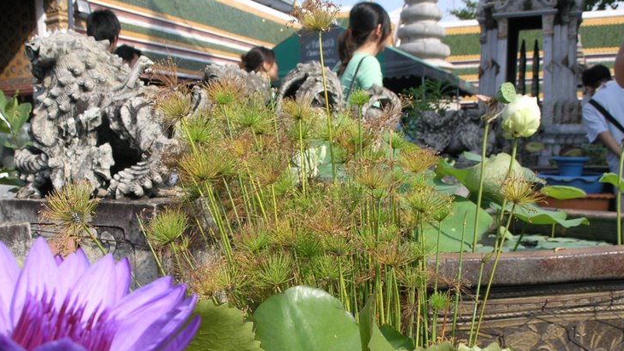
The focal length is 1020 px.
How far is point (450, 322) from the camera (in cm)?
208.4
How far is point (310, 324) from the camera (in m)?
1.818
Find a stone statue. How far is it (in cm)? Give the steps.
Position in the image: (91, 121)
Endpoints: (50, 36), (126, 196)
Apparent size = √((126 − 50)² + (196 − 36)²) = 177 px
Real size ≈ 51.0 cm
Distance = focal length × real size / apparent size = 1020 × 51.0 / 177 = 293.9 cm
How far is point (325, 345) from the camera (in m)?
1.812
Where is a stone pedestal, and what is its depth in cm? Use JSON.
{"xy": [105, 226], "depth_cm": 271.2}
